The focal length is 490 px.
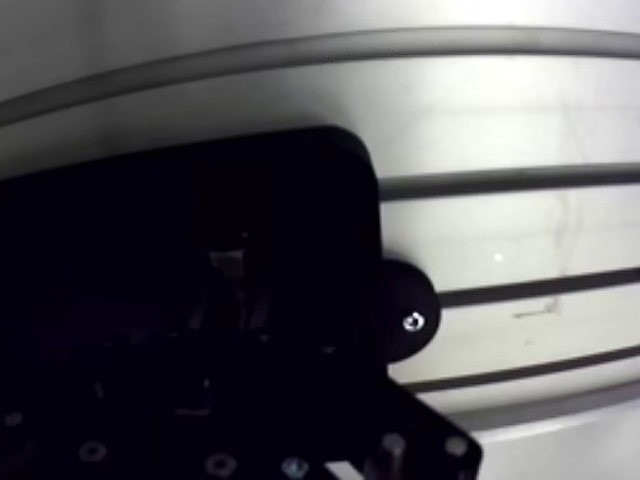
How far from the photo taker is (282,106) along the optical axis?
152 millimetres

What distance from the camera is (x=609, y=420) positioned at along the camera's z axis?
0.720ft

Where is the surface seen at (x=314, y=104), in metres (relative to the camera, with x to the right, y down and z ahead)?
(-0.002, -0.043, 0.152)

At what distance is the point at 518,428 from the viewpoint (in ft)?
0.725

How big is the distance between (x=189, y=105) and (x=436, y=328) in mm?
121

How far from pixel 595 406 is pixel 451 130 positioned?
0.173 metres

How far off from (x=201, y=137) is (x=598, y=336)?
194 mm

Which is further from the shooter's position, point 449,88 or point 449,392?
point 449,392

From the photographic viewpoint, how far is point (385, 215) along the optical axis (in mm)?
171

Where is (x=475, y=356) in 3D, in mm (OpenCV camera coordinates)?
(69, 52, 205)

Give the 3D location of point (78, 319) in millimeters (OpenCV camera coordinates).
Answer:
(-97, 31, 177)

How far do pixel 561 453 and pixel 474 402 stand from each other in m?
0.073

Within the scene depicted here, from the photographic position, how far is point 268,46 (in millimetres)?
146

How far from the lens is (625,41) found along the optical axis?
14.1cm

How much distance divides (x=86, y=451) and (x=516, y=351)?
18.3 centimetres

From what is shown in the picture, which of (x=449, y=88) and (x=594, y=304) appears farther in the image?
(x=594, y=304)

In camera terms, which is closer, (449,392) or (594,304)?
(594,304)

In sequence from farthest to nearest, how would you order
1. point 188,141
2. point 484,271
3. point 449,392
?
point 449,392, point 484,271, point 188,141

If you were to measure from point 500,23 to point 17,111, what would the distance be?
0.563ft

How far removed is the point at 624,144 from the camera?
15.5 centimetres

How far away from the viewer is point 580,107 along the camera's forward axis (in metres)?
0.149

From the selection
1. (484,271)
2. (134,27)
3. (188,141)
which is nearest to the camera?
(134,27)

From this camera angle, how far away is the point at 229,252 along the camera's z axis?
155mm
